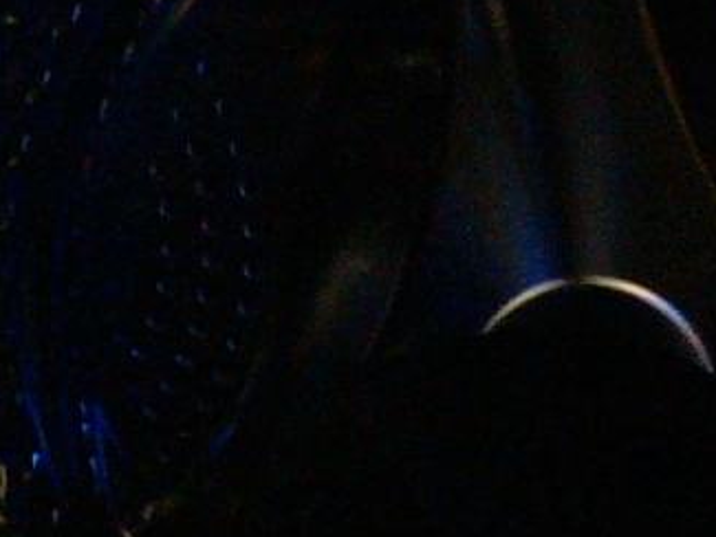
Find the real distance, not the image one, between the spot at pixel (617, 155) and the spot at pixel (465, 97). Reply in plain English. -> My estimate is 7.3cm.
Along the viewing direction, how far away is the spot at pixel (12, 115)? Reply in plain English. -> About 39.9cm from the camera.
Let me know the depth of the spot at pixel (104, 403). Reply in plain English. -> 46.3cm, roughly.
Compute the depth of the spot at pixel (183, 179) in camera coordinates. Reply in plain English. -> Somewhere near 45.0cm.
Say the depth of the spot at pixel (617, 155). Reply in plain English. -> Roughly 38.9cm.
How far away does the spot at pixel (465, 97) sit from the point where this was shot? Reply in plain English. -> 40.1cm.
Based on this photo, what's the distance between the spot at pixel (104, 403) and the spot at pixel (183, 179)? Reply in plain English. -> They're about 12.5cm apart.
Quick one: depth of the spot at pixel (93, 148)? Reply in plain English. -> That's 44.3cm.
